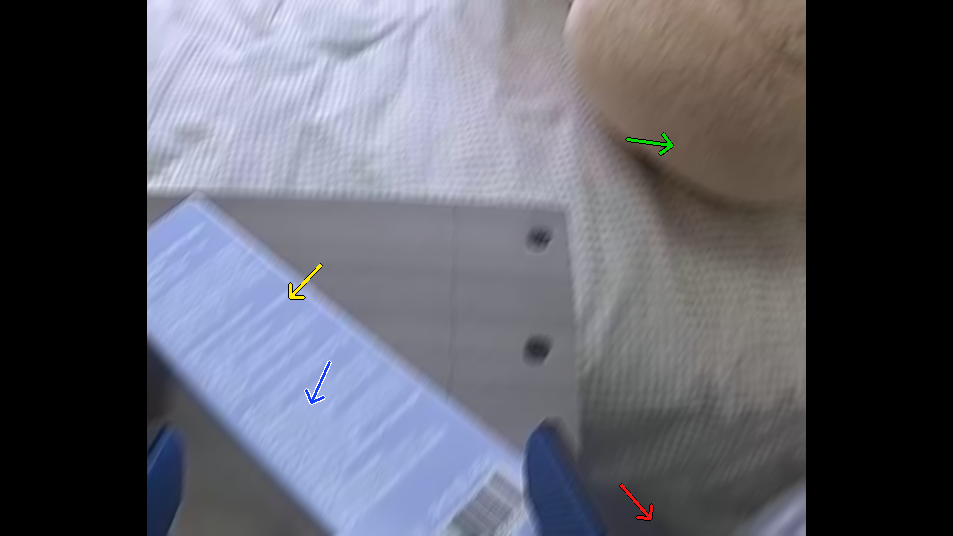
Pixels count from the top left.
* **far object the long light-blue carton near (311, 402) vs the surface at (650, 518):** the long light-blue carton near (311, 402)
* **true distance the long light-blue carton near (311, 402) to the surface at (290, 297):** 3 cm
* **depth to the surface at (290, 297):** 17 cm
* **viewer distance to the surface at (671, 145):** 33 cm
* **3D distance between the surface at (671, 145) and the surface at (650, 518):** 27 cm
